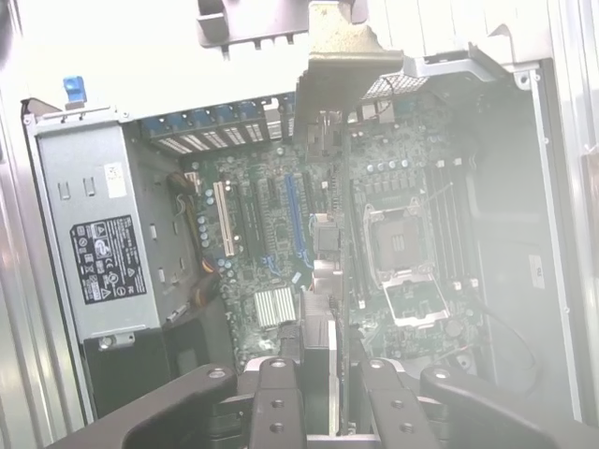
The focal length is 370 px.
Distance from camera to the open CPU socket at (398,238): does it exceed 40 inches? no
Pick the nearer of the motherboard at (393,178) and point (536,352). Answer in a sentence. The nearer one is point (536,352).
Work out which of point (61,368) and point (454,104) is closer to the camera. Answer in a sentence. Point (454,104) is closer to the camera.
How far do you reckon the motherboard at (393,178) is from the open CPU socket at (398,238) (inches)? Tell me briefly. Around 2.8 inches, point to point.
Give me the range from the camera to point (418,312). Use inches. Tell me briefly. Maybe 17.5 inches.
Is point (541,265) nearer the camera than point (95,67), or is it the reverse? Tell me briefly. Point (541,265), by the look of it.
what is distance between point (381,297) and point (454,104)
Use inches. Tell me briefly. About 9.0 inches apart.
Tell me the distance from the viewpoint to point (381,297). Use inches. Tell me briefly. Estimated at 17.4 inches.
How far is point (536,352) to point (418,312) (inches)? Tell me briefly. approx 5.0 inches
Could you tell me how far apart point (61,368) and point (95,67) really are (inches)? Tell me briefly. About 14.8 inches, straight-line.
